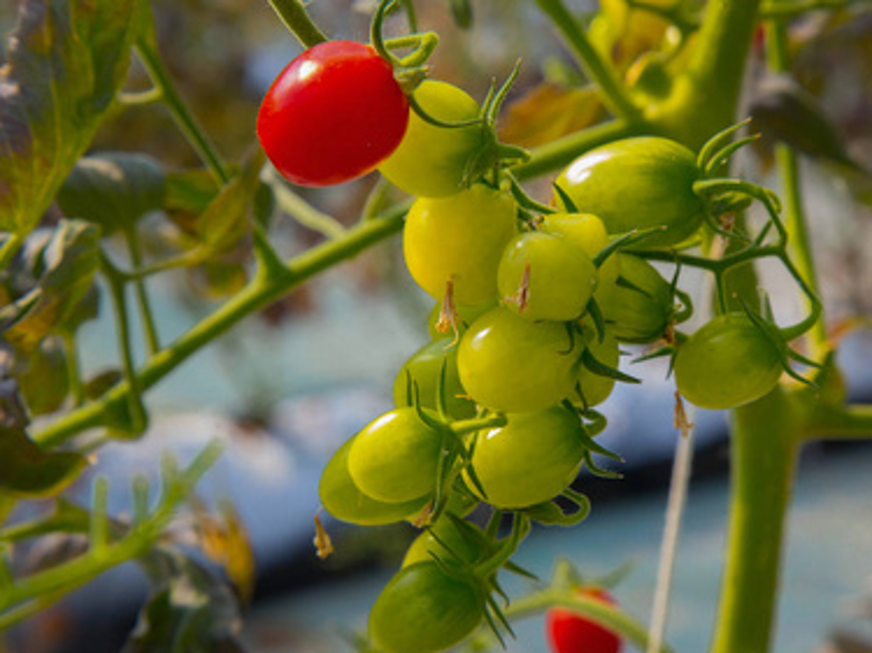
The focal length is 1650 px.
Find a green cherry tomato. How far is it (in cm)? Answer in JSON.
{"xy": [638, 189], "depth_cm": 28.0}
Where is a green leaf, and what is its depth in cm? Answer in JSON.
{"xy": [56, 284], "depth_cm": 35.4}
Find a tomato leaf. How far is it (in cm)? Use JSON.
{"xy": [112, 189], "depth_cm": 40.3}
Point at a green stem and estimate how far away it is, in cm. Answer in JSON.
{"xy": [226, 319], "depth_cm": 37.5}
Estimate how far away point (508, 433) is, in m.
0.278
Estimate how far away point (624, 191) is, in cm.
28.1
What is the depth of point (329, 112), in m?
0.271
